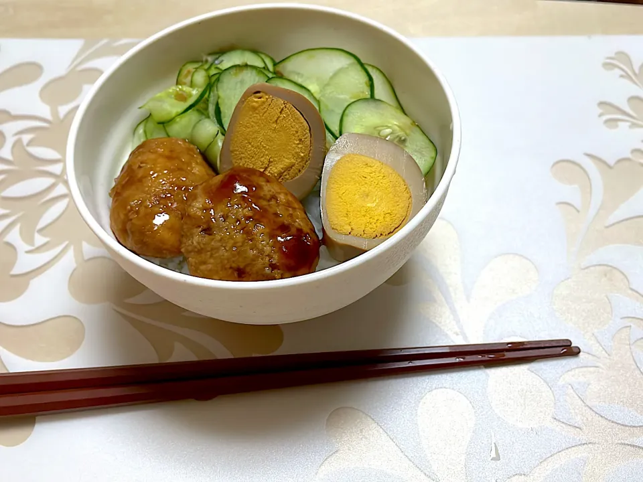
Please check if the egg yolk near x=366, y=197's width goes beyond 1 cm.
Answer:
Yes.
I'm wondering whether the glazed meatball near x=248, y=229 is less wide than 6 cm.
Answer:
Yes.
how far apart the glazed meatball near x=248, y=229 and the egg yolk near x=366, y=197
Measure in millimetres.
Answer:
Around 48 mm.
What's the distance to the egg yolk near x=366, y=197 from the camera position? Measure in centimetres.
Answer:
Around 30.8 cm.
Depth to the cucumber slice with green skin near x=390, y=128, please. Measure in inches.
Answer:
Around 12.9 in.
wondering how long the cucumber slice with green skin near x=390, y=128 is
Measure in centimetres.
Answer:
Around 3.8 cm.
